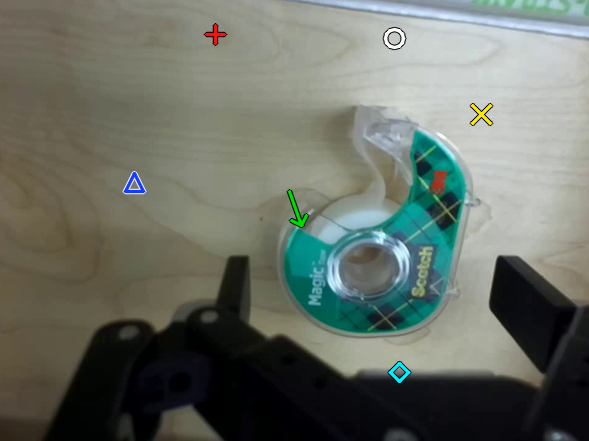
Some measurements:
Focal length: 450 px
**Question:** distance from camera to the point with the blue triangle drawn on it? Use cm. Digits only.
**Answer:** 19.0

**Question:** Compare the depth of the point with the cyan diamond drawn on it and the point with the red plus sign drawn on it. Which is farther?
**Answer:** point with the cyan diamond drawn on it

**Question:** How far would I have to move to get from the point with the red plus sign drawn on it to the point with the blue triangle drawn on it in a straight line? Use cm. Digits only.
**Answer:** 7.0

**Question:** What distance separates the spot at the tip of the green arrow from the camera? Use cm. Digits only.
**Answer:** 17.1

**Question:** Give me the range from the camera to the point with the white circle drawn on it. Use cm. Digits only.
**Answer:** 16.8

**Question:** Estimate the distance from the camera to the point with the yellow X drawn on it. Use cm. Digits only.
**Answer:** 18.0

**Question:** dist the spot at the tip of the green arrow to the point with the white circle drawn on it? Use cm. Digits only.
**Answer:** 7.8

